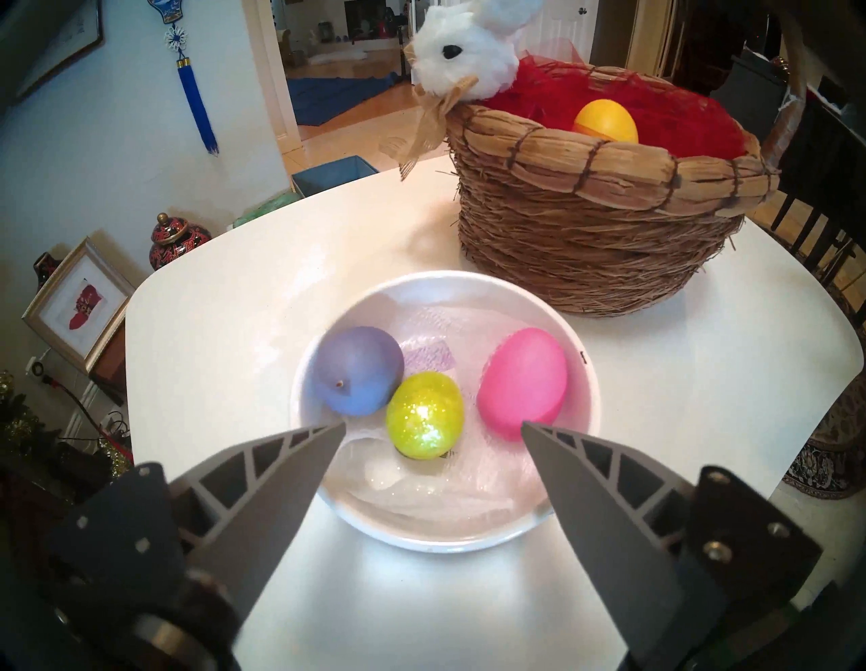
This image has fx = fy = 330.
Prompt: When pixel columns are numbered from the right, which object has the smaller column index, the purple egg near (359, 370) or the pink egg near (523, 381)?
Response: the pink egg

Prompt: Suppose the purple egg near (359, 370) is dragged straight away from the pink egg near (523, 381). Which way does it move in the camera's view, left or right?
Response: left

